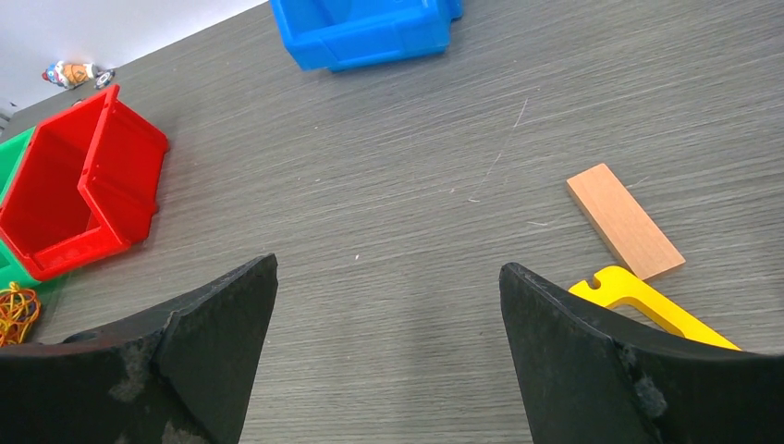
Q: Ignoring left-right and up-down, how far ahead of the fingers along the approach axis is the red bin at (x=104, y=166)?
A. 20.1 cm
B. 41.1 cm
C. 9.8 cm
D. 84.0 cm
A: A
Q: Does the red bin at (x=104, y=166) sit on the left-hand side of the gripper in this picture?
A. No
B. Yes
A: B
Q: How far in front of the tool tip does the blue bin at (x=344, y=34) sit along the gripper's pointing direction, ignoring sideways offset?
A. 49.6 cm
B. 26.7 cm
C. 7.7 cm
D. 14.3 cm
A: B
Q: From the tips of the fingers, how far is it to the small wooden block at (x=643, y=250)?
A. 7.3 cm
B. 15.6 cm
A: B
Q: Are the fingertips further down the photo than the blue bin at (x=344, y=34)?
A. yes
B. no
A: A
